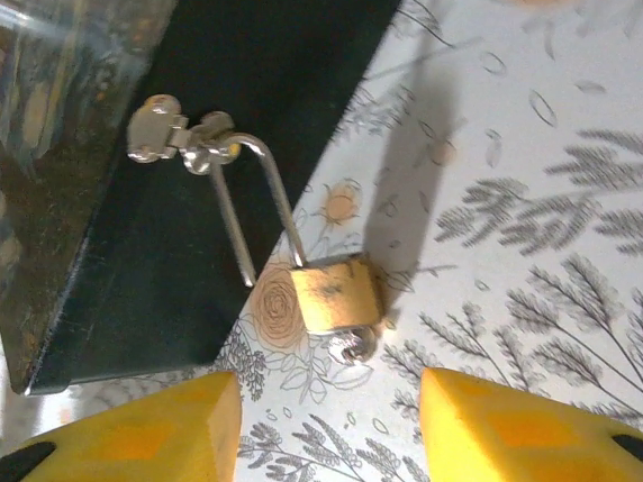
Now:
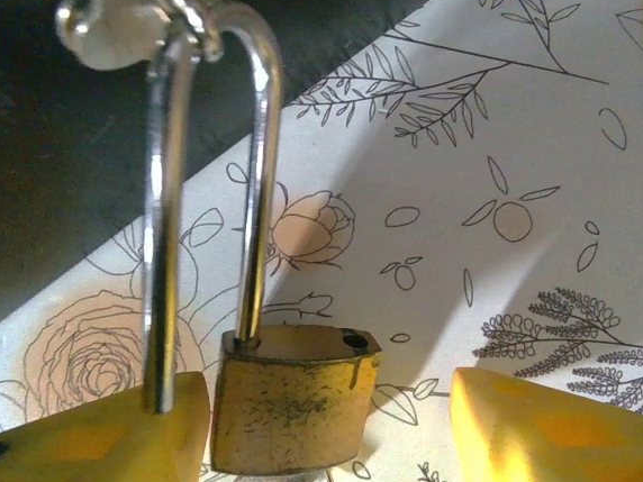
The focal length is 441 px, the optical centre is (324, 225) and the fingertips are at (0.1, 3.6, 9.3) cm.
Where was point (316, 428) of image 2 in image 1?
[341, 301]
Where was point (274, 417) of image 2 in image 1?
[319, 297]
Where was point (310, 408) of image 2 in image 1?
[333, 290]
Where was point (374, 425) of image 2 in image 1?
[395, 298]
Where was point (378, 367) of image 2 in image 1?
[365, 264]
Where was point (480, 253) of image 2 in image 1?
[426, 178]
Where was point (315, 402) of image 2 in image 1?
[334, 287]
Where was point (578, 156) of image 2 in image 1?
[473, 93]
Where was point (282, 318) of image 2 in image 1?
[337, 252]
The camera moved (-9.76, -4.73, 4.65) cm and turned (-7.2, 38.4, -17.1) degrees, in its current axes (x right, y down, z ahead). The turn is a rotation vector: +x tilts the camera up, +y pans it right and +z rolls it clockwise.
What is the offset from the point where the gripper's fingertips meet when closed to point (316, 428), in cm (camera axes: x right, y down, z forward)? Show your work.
In image 1: (341, 301)
Lens distortion: small
Without the rotation = (341, 301) rotated by (7.2, -38.4, 17.1) degrees = (-14, 205)
Disparity in x = -14 − 316 = -330 px
Pixels from centre = -14 − 324 = -338 px
Depth = (focal length × move right − pixels from centre × move ahead) / disparity = (441 × (-9.76) − (-338) × 4.65) / (-330) = (-4304.16 − (-1571.7)) / (-330) = -2732.46 / (-330) = 8.3 cm
Right of the camera = (x − centre x) × depth / focal length = (316 − 324) × 8.3 / 441 = -0.2 cm
Down from the camera = (y − centre y) × depth / focal length = (428 − 225) × 8.3 / 441 = 3.8 cm
From the fingertips = (right, down, depth) − fingertips = (-0.2, 3.8, 8.3) − (0.1, 3.6, 9.3) = (-0.3, 0.2, -1.0) cm
Is that point where the fingertips would close? yes
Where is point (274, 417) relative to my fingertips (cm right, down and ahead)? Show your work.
In image 1: (319, 297)
Lens distortion: small
Without the rotation = (319, 297) rotated by (7.2, -38.4, 17.1) degrees = (-47, 192)
Disparity in x = -47 − 274 = -321 px
Pixels from centre = -47 − 324 = -371 px
Depth = (focal length × move right − pixels from centre × move ahead) / disparity = (441 × (-9.76) − (-371) × 4.65) / (-321) = (-4304.16 − (-1725.15)) / (-321) = -2579.01 / (-321) = 8.0 cm
Right of the camera = (x − centre x) × depth / focal length = (274 − 324) × 8.0 / 441 = -0.9 cm
Down from the camera = (y − centre y) × depth / focal length = (417 − 225) × 8.0 / 441 = 3.5 cm
From the fingertips = (right, down, depth) − fingertips = (-0.9, 3.5, 8.0) − (0.1, 3.6, 9.3) = (-1.0, -0.1, -1.3) cm
Is that point where the fingertips would close? yes
